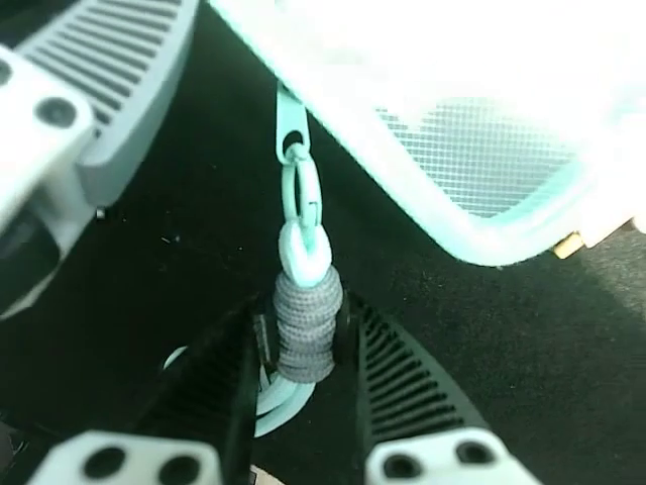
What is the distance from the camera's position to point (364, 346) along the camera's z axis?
11.1 centimetres

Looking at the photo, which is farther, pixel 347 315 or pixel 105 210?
pixel 105 210

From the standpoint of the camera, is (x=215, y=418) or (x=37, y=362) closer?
(x=215, y=418)

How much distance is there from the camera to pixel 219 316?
0.673ft

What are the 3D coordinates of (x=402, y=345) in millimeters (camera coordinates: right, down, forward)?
(16, 25, 110)

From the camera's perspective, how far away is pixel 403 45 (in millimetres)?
148

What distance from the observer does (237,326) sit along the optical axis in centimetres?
11.5

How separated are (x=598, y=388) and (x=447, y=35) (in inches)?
7.19

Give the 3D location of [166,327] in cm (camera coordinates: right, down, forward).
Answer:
(-7.7, 3.9, 20.9)

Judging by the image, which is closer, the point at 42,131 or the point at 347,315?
the point at 42,131

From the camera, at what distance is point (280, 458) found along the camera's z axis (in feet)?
0.82

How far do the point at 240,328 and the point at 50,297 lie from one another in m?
0.13

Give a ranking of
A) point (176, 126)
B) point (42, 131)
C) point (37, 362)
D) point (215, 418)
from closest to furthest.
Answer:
point (42, 131) < point (215, 418) < point (176, 126) < point (37, 362)

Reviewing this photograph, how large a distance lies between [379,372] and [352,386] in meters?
0.13

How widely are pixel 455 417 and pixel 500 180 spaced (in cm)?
10.3

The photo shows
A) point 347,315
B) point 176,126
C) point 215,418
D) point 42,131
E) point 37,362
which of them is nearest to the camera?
point 42,131

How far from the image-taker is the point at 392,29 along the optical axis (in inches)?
5.76

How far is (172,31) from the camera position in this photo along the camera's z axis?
0.264 feet

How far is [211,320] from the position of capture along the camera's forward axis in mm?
207

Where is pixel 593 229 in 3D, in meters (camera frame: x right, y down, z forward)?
(0.099, -0.005, 0.175)

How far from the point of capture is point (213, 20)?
148mm

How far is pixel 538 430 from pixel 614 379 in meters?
0.05
